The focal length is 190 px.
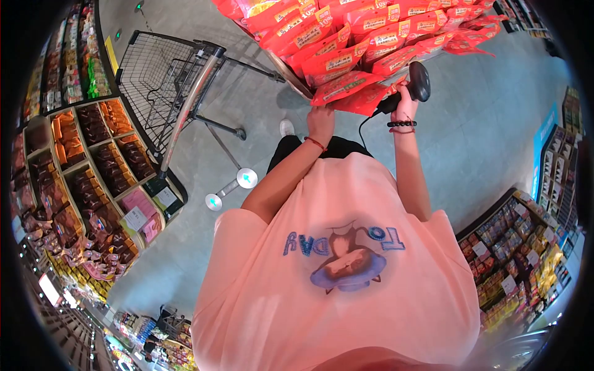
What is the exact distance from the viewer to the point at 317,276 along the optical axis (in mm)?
179

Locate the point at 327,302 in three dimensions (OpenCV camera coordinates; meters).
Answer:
(0.023, 0.108, 0.150)

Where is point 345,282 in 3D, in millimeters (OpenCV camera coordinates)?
(42, 93, 163)

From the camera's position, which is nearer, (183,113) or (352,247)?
(352,247)

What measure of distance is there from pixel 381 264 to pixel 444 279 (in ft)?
0.288

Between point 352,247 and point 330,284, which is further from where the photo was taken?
point 352,247

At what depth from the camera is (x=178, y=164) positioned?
1.499 metres

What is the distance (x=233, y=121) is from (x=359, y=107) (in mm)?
1179

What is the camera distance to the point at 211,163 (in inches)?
58.55

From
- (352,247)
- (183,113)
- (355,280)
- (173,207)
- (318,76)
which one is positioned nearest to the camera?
(355,280)

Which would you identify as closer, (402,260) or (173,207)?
(402,260)

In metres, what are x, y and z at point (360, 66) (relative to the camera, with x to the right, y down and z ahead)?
(0.159, -0.321, 0.424)

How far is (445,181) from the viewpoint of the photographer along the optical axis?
1406 mm

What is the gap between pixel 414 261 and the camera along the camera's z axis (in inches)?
6.97

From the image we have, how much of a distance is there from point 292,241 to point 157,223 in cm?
157.2

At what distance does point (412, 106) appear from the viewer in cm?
33.2

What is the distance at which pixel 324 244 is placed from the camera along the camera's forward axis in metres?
0.219

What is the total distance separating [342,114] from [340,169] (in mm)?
1007

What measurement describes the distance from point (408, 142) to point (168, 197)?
170.7 centimetres

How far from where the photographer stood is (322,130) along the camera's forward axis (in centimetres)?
44.2

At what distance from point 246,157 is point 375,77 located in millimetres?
1254

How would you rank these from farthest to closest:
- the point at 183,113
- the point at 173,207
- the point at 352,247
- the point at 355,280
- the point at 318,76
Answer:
the point at 173,207 → the point at 183,113 → the point at 318,76 → the point at 352,247 → the point at 355,280

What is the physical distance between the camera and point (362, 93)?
14.98 inches
